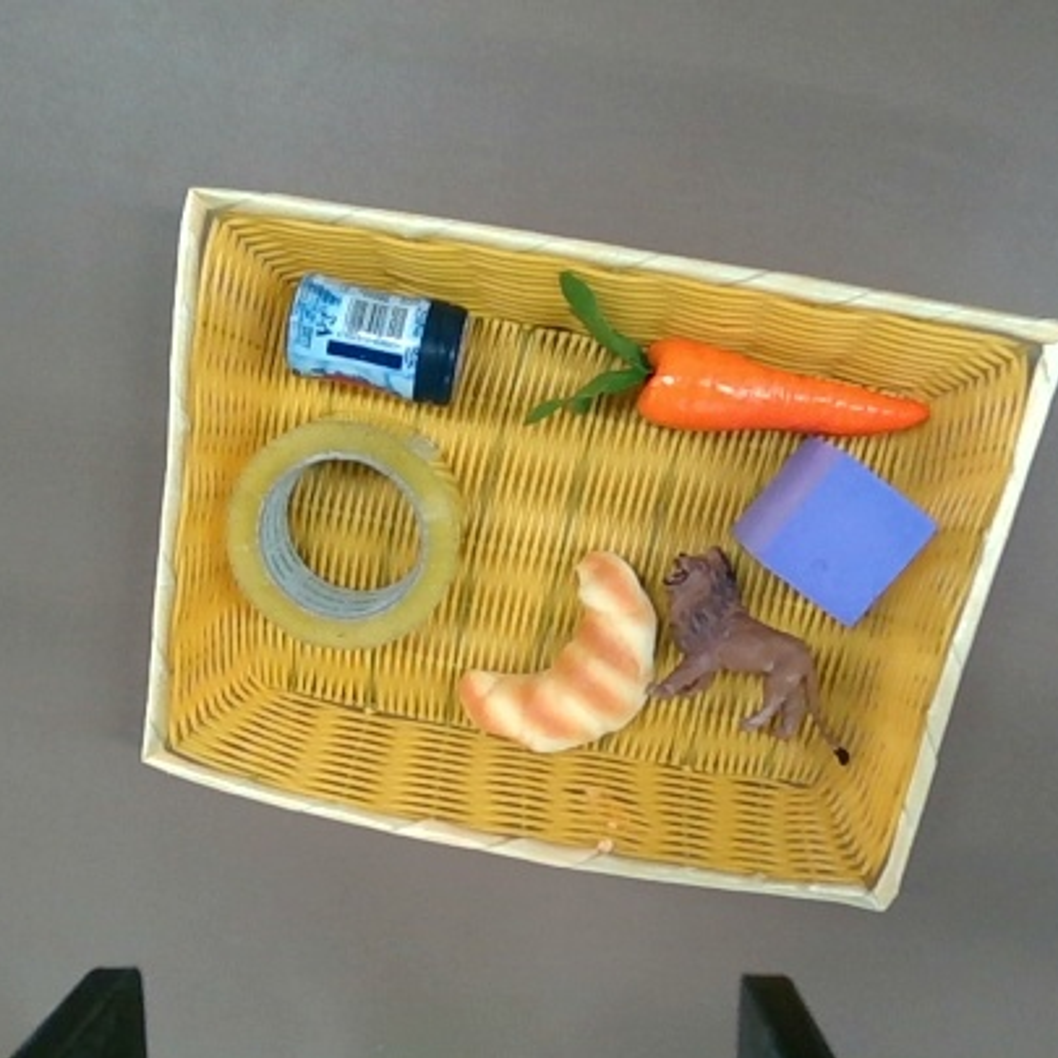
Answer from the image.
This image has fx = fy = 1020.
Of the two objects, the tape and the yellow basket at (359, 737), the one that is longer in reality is the yellow basket.
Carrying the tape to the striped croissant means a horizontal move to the right in the frame.
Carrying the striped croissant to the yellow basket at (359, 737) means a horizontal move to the left in the frame.
